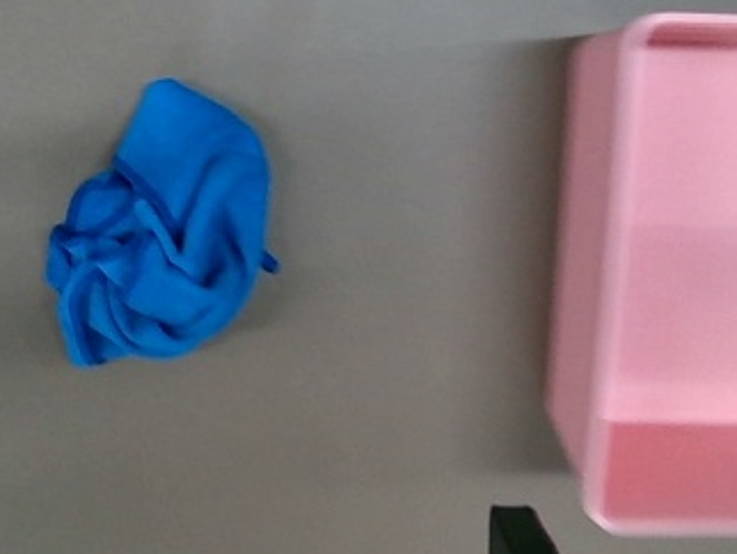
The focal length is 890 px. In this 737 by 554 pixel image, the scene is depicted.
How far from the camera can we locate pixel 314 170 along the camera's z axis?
47.3cm

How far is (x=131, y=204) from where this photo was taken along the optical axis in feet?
1.448

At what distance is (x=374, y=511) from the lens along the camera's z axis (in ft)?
1.741

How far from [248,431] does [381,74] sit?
21.4 cm

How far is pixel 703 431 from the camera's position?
0.521m

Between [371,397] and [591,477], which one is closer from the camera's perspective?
[591,477]

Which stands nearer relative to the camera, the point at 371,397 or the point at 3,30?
the point at 3,30

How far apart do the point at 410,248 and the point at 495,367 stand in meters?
0.084

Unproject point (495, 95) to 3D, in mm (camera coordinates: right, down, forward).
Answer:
(66, -96, 469)

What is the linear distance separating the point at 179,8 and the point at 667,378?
338 millimetres

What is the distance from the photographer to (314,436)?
515 millimetres

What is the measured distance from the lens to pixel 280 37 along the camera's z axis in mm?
451

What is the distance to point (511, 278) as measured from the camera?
0.497m

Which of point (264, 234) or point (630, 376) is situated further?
point (630, 376)

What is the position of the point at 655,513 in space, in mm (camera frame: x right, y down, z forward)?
(137, 113, 450)

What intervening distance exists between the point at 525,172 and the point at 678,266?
0.101 metres

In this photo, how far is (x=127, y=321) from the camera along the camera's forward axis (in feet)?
1.477

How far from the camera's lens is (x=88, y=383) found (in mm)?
495

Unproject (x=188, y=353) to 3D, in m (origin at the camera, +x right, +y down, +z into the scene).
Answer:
(-0.102, 0.043, 0.496)

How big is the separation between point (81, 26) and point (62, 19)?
0.010m

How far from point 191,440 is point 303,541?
0.090 metres
